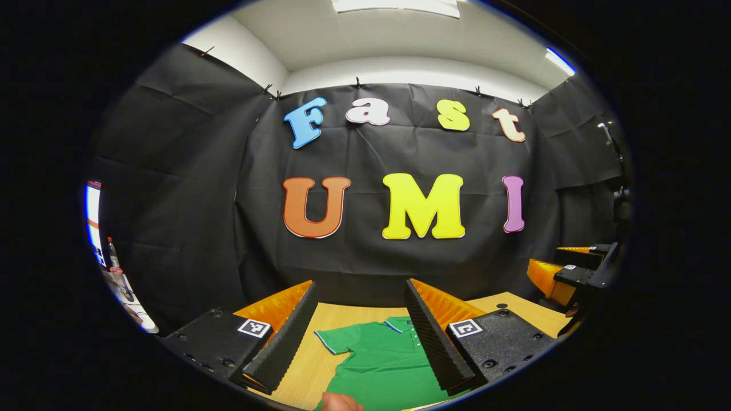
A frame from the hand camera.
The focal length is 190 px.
- the surface at (454, 102) → the black back wall at (400, 160) length (cm): 58.0
- deeper object, the wooden table at (342, 320) vs the black back wall at (400, 160): black back wall
- camera depth of the surface at (334, 168) (cm): 77.4
- camera depth of the surface at (454, 102) (cm): 77.4
- the surface at (404, 273) camera range (cm): 63.7
- shallower of the surface at (316, 334) and the surface at (336, 253): surface at (316, 334)
- the surface at (289, 309) distance to camera (cm): 9.5
- camera-to-surface at (333, 209) distance (cm): 72.8
